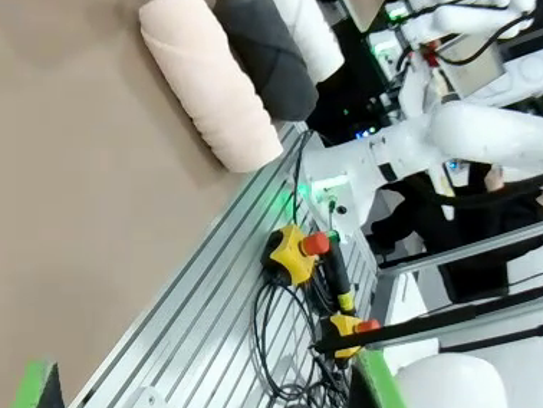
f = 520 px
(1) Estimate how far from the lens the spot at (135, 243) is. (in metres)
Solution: 0.441 m.
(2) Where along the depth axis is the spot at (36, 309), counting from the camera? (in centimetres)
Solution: 33.4 cm.
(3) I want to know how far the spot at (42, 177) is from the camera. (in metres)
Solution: 0.374 m.
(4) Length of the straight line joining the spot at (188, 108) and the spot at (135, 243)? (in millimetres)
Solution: 178 mm.
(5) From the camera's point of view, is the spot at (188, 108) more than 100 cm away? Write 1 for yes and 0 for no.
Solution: 0
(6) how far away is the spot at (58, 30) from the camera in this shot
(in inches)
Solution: 17.0 in.
